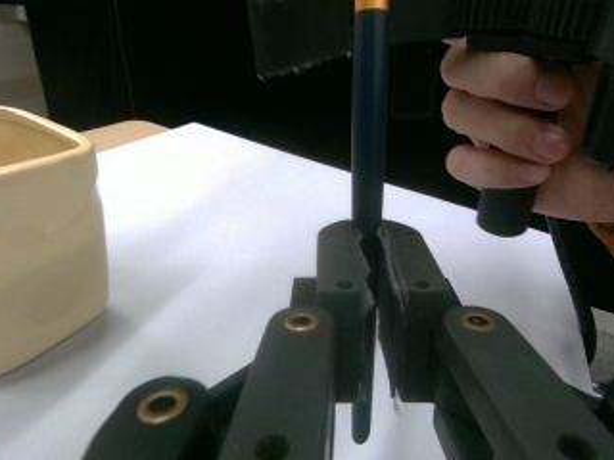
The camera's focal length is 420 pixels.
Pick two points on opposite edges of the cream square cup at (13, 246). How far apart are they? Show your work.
True size ≈ 13.5 cm
Opposite edges: (13, 110), (13, 368)
Size in the image = 368 − 110 = 258 px
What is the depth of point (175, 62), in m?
1.166
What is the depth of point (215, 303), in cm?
28.3
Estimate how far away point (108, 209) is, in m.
0.357
